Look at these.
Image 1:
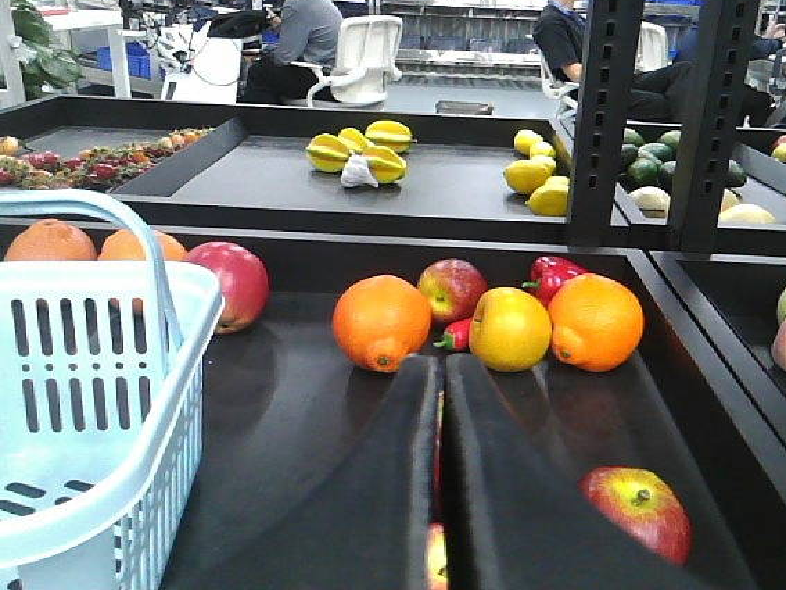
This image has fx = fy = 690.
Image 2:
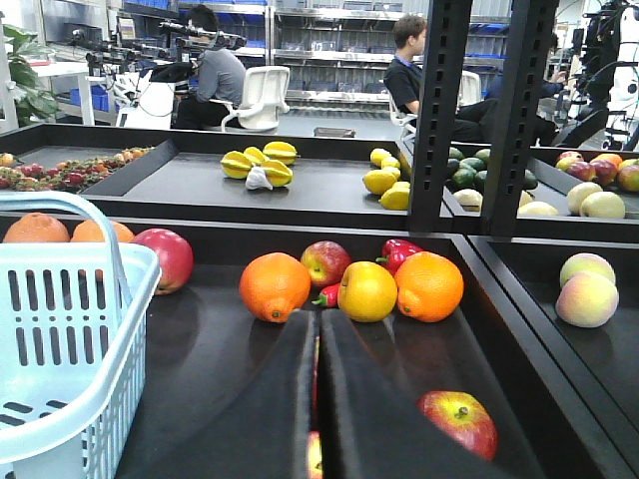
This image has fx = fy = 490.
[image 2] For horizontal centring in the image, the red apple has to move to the left.
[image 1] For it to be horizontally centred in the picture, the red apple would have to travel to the left.
